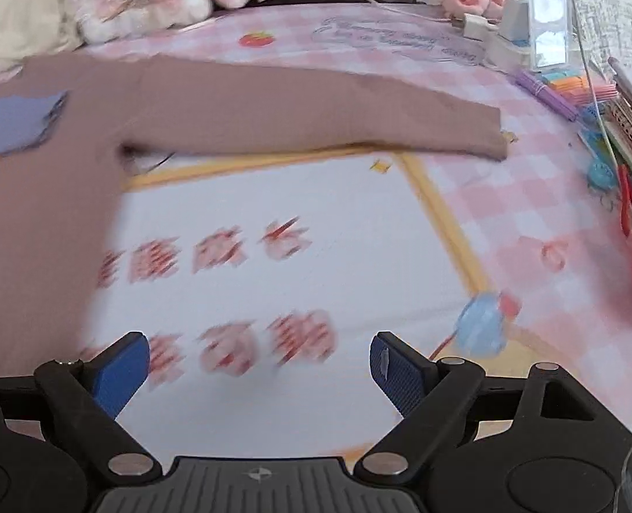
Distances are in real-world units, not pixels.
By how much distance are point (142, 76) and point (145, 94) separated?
1.29 inches

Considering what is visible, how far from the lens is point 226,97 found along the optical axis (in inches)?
12.74

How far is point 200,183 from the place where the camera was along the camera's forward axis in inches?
10.59

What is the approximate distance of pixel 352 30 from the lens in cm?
43.0

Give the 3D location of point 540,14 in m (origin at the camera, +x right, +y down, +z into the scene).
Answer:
(0.238, -0.237, 0.347)

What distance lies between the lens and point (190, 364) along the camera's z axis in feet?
0.63

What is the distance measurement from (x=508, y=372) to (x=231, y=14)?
0.47 metres

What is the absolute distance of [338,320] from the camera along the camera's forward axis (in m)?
0.21

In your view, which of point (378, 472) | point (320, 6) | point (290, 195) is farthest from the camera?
point (320, 6)

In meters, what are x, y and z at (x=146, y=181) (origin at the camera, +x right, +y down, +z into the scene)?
(-0.112, -0.050, 0.268)

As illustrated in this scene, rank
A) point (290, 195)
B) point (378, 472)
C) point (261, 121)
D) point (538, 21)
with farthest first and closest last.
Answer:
1. point (538, 21)
2. point (261, 121)
3. point (290, 195)
4. point (378, 472)

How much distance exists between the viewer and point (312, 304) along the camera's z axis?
0.22 metres

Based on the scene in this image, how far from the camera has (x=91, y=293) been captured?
0.21m

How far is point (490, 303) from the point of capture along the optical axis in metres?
0.22

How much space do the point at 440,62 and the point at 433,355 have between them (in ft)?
1.03

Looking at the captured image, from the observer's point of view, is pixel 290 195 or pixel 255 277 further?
pixel 290 195

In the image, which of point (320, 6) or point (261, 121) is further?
point (320, 6)

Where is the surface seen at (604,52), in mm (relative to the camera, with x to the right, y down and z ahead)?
(585, -382, 641)

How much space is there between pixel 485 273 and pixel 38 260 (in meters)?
0.26

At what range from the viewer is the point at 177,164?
280 mm

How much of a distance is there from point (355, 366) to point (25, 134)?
30.6cm

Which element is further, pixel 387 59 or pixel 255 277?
pixel 387 59

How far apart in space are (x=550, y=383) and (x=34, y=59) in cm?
49.6
